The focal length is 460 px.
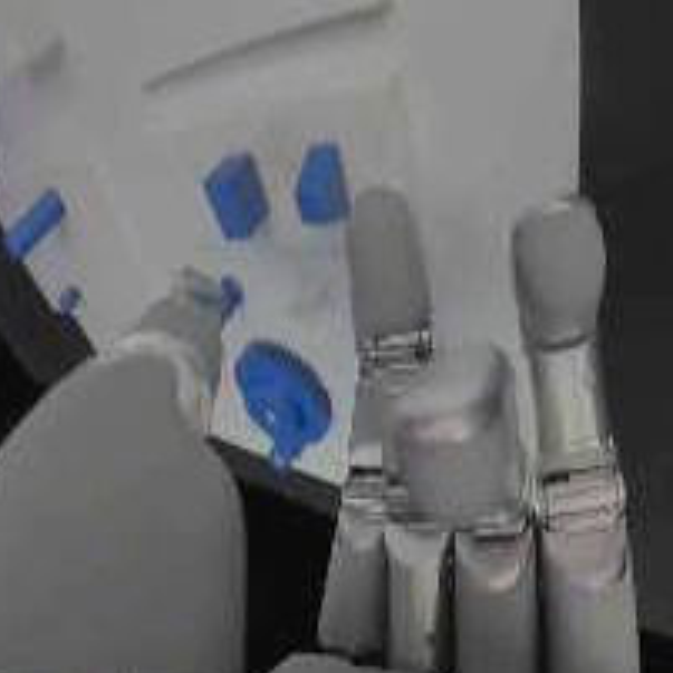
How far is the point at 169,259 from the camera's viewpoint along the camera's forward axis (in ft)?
0.75

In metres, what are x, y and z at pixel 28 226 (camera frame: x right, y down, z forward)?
(-0.170, -0.054, 0.214)

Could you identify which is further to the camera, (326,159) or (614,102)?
(326,159)

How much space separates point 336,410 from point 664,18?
0.20 meters

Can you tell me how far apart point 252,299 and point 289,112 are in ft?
0.30

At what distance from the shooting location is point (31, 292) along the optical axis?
0.41 meters

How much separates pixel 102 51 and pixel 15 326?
51.5cm

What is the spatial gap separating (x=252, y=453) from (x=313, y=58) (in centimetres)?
27.0

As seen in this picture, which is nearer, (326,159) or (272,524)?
(326,159)

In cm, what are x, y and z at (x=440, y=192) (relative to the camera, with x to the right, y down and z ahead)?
(3.4, -3.8, 14.2)

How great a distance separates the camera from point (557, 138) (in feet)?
0.38

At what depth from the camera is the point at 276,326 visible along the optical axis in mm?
222

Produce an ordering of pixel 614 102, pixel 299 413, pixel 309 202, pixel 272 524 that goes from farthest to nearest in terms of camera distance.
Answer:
pixel 272 524 > pixel 299 413 > pixel 309 202 > pixel 614 102

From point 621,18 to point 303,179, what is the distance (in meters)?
0.10

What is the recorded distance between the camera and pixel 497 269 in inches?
5.84

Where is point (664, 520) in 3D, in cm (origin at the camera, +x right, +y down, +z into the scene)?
(15.9, 6.6, 17.6)

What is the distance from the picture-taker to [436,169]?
0.14 metres

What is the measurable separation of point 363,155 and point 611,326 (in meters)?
0.10

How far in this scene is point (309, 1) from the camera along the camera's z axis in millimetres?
115

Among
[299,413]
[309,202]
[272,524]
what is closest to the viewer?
[309,202]

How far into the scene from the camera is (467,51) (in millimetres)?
113

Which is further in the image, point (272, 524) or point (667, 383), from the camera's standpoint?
point (272, 524)

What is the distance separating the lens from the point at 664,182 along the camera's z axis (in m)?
0.11
